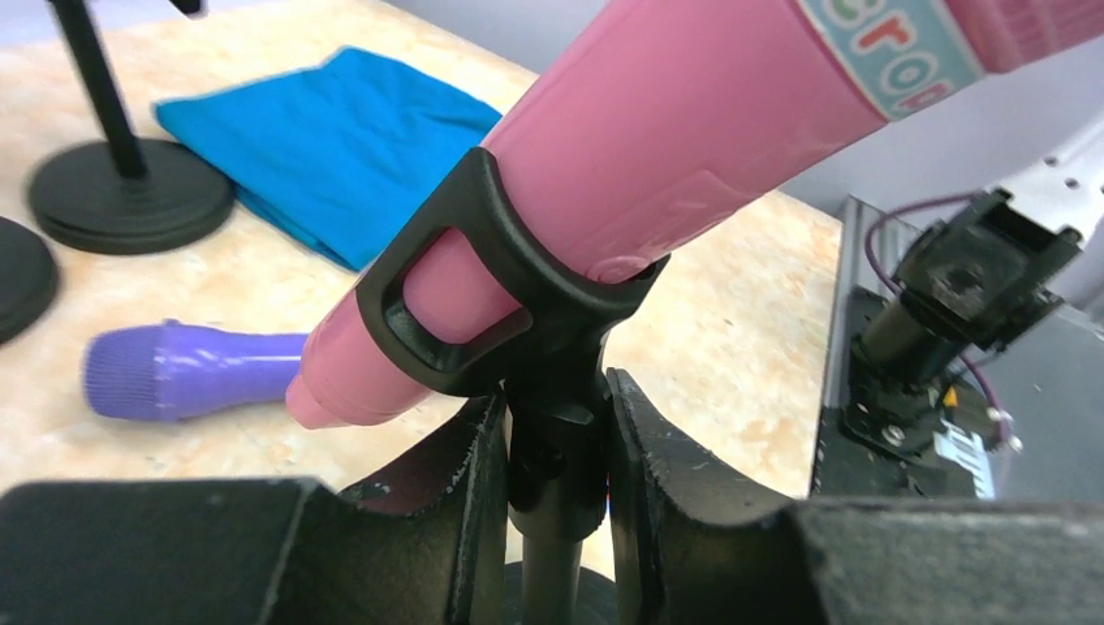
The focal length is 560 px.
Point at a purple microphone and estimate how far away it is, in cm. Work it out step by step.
Location: (171, 371)
Edge pixels: (195, 326), (195, 416)
Apparent span = 416 − 326 = 90 px
Actual span ≈ 4.2 cm
Depth = focal length × actual span ÷ apparent span = 560 × 4.2 ÷ 90 = 26.1 cm
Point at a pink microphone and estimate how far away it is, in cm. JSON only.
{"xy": [699, 97], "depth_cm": 6.4}
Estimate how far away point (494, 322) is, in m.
0.093
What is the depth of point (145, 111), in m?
0.446
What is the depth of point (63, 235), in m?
0.331
